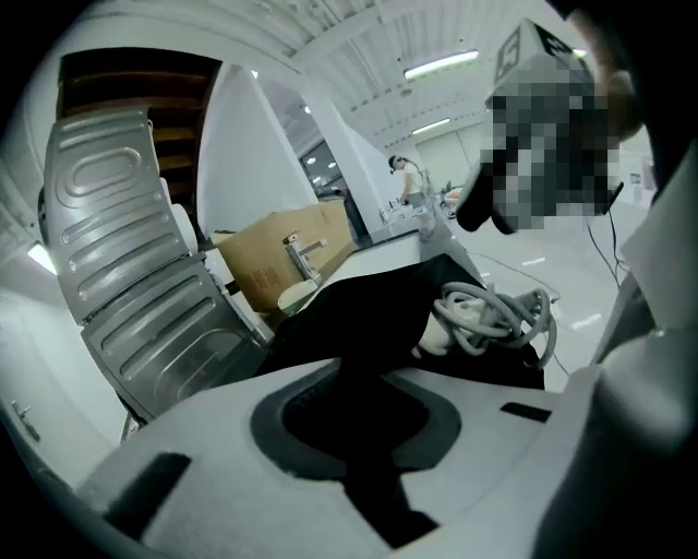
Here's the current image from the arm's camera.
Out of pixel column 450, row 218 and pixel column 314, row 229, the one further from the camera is pixel column 450, row 218.
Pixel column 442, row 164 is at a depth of 14.7 ft.
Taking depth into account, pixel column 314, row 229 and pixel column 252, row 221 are 3.4 ft apart.
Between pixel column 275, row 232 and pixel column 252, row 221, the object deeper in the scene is pixel column 252, row 221.
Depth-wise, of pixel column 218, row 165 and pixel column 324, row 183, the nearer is pixel column 218, row 165.
